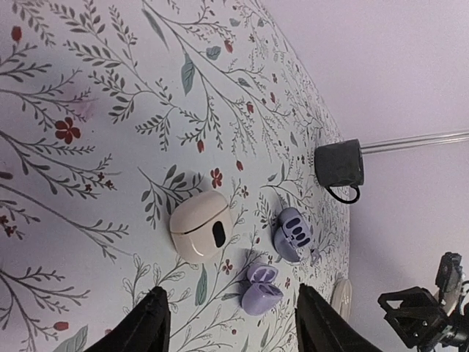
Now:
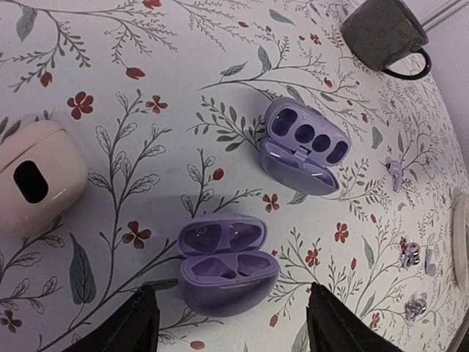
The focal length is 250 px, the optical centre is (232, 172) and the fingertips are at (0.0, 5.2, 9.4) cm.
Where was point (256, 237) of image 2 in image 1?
[271, 278]
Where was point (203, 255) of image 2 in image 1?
[256, 282]
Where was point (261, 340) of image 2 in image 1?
[253, 334]
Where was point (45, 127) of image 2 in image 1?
[222, 200]
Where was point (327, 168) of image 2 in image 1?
[295, 248]
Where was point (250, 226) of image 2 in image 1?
[272, 271]
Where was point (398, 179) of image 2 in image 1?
[315, 260]
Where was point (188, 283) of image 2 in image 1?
[261, 296]
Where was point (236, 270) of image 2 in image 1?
[272, 292]
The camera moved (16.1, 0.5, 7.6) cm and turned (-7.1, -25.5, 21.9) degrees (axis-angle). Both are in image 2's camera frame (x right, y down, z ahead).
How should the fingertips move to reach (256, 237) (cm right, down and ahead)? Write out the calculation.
Same point in image 1: (271, 278)
Lens distortion: small
Corrected for the turn = (271, 278) rotated by (7.1, 25.5, -21.9) degrees = (437, 213)
Shift in x = 437 − 256 = 181 px
Pixels from centre = 437 − 232 = 205 px
Depth = (focal length × move right − pixels from centre × move ahead) / shift = (250 × 16.1 − 205 × 7.6) / 181 = (4025 − 1558) / 181 = 2467 / 181 = 13.6 cm
Right of the camera = (x − centre x) × depth / focal length = (256 − 232) × 13.6 / 250 = 1.3 cm
Down from the camera = (y − centre y) × depth / focal length = (237 − 172) × 13.6 / 250 = 3.5 cm
From the fingertips = (right, down, depth) − fingertips = (1.3, 3.5, 13.6) − (0.0, 5.2, 9.4) = (1.3, -1.7, 4.2) cm
If I closed now, would that point be between the fingertips? no
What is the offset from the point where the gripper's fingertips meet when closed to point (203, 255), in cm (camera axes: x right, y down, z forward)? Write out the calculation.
Same point in image 1: (256, 282)
Lens distortion: small
Corrected for the turn = (256, 282) rotated by (7.1, 25.5, -21.9) degrees = (418, 222)
Shift in x = 418 − 203 = 215 px
Pixels from centre = 418 − 232 = 186 px
Depth = (focal length × move right − pixels from centre × move ahead) / shift = (250 × 16.1 − 186 × 7.6) / 215 = (4025 − 1413.6) / 215 = 2611.4 / 215 = 12.1 cm
Right of the camera ≈ -1.5 cm
Down from the camera ≈ 4.2 cm
From the fingertips = (right, down, depth) − fingertips = (-1.5, 4.2, 12.1) − (0.0, 5.2, 9.4) = (-1.5, -1.0, 2.7) cm
If I closed now, would that point be between the fingertips? no
